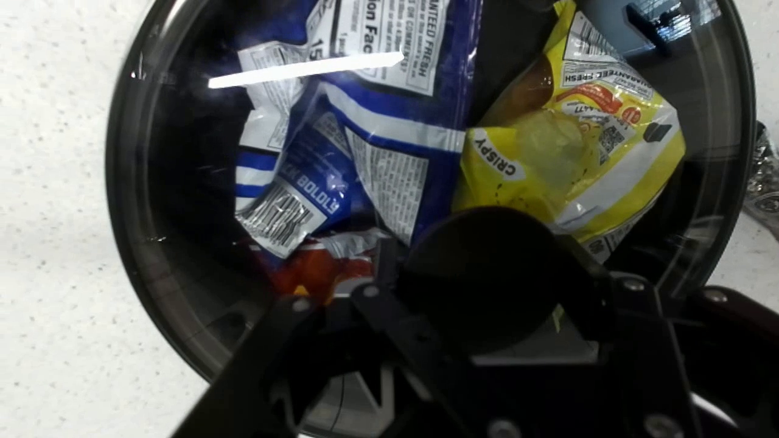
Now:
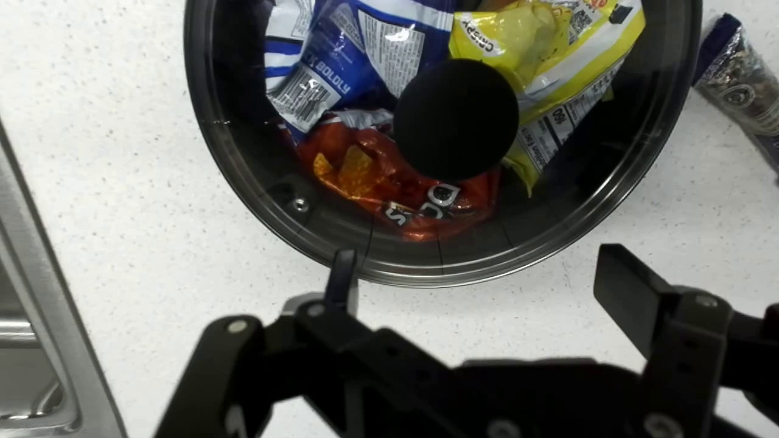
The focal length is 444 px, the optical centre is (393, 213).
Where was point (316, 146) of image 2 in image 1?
[295, 276]
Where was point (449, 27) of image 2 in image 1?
[460, 147]
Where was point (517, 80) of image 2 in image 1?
[546, 209]
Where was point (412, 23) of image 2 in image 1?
[411, 147]
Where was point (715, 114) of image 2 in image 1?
[743, 219]
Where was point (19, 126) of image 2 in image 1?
out of view
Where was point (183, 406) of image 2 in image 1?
on the gripper
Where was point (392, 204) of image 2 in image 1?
hidden
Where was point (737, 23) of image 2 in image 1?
[763, 127]
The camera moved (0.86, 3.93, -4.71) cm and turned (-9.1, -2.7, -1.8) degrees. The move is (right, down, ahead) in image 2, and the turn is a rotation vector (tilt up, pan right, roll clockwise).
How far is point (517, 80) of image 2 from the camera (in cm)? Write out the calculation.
Match in image 1: (546, 209)
Lens distortion: small
With the camera's turn undone = (546, 209) rotated by (9.1, 2.7, 1.8) degrees = (573, 142)
Shift in y = 142 - 80 = 62 px
Pixels from centre = 142 - 213 = -71 px
Depth = (focal length * move down - pixels from centre * move ahead) / shift = (444 * 3.93 - (-71) * (-4.71)) / 62 = (1744.92 - 334.41) / 62 = 1410.51 / 62 = 22.8 cm
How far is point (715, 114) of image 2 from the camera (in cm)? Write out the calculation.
Match in image 1: (743, 219)
Lens distortion: small
With the camera's turn undone = (743, 219) rotated by (9.1, 2.7, 1.8) degrees = (782, 159)
Shift in x = 782 - 715 = 67 px
Pixels from centre = 782 - 393 = 389 px
Depth = (focal length * move right - pixels from centre * move ahead) / shift = (444 * 0.86 - 389 * (-4.71)) / 67 = (381.84 - (-1832.19)) / 67 = 2214.03 / 67 = 33.0 cm
